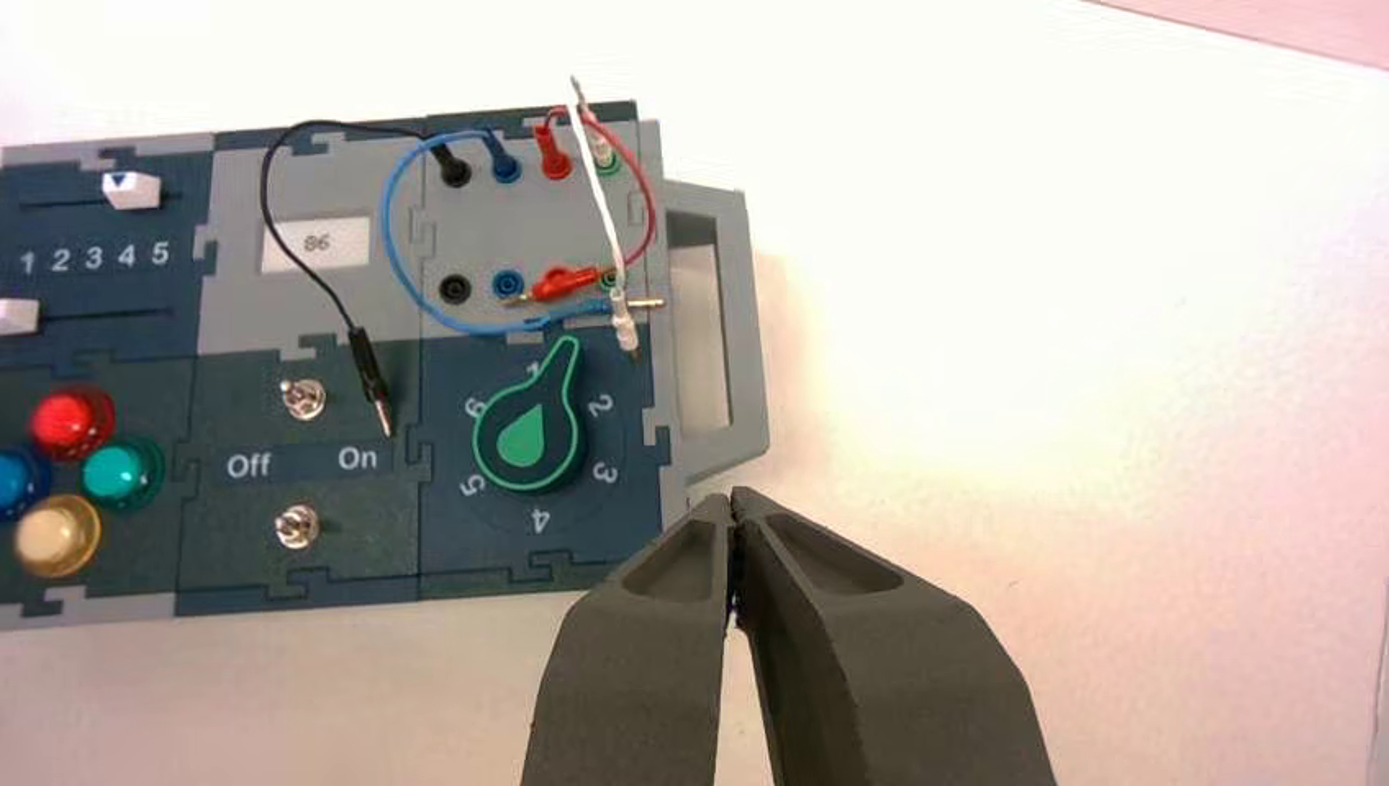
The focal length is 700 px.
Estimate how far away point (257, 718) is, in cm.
34.5
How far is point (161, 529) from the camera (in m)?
0.285
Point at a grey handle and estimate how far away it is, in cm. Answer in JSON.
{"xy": [706, 212], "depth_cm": 31.3}
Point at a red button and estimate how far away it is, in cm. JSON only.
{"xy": [74, 416], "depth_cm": 28.7}
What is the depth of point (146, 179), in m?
0.310
